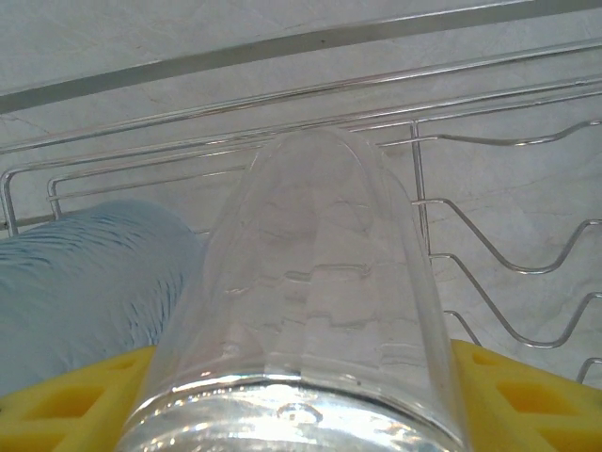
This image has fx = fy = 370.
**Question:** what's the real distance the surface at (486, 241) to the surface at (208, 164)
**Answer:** 6.7 inches

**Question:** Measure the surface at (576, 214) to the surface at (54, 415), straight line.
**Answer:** 10.1 inches

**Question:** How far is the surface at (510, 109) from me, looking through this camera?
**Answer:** 8.0 inches

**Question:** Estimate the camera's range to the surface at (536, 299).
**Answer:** 8.7 inches

